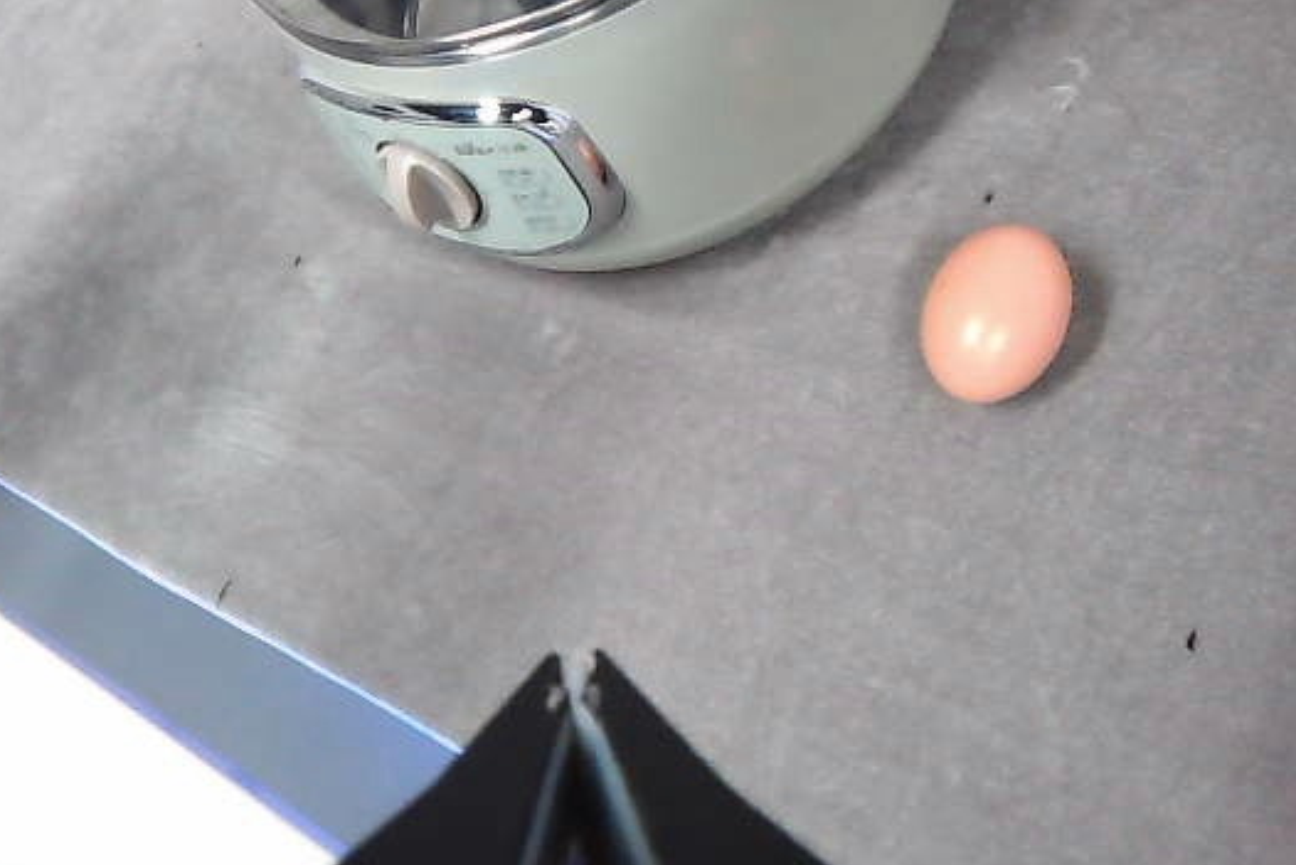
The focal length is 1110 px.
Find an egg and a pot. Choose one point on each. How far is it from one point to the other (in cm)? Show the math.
Egg: at (999, 314), depth ≈ 33.7 cm
Pot: at (705, 102), depth ≈ 34.1 cm
Gap in the image plane ≈ 11.0 cm
Depth gap = 34.1 − 33.7 = 0.4 cm
Straight-line distance = √(gap in the image plane² + depth gap²) = √(11.0² + 0.4²) = 11.0 cm
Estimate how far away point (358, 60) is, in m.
0.345
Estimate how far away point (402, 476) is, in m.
0.443
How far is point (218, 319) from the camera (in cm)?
51.9
